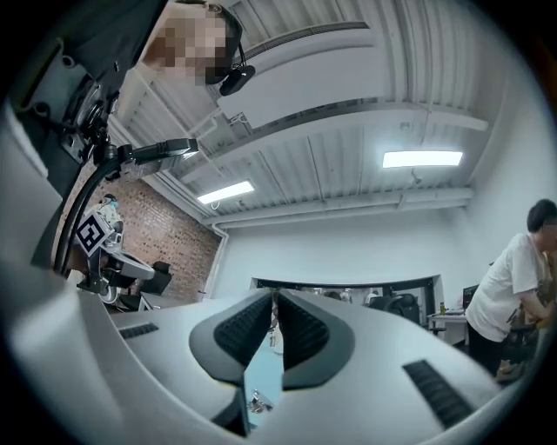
Let me know whether pixel (x=260, y=243) is farther from the camera than 660cm.
no

What's the depth of pixel (x=238, y=263) in this frame?
roughly 326cm

How far away does pixel (x=217, y=147) sit from the point where this was shot?
roughly 184cm

